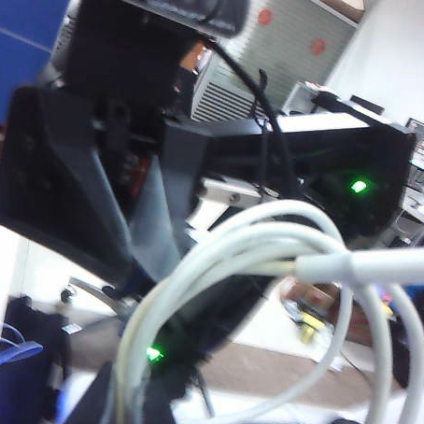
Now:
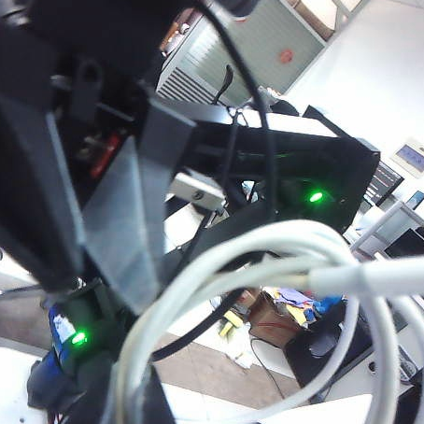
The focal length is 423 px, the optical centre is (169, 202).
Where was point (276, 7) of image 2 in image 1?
[299, 1]
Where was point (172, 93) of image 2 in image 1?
[209, 108]
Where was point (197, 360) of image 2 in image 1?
[282, 369]
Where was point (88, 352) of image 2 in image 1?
[164, 367]
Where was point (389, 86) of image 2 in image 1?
out of view
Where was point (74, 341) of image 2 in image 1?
[151, 358]
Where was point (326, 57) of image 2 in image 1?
[361, 39]
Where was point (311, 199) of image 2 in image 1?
[355, 189]
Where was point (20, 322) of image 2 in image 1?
[102, 354]
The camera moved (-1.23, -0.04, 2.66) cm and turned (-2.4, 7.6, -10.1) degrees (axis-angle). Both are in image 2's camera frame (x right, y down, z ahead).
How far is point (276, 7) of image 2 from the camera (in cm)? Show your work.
In image 1: (299, 1)
Lens distortion: small
Without the rotation = (299, 1) rotated by (2.4, -7.6, 10.1) degrees = (276, 8)
Parallax in y = 8 − 7 = 1 px, too small to triangulate
Depth ≈ 498.3 cm
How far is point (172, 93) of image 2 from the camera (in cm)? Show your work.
In image 1: (209, 108)
Lens distortion: small
Without the rotation = (209, 108) rotated by (2.4, -7.6, 10.1) degrees = (171, 94)
Parallax in x = 171 − 172 = -1 px, too small to triangulate
Depth ≈ 497.2 cm
